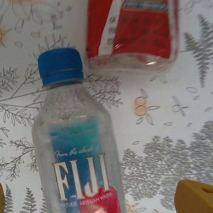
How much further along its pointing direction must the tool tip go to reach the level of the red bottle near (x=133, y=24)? 58 mm
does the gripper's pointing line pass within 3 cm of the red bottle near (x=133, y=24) No
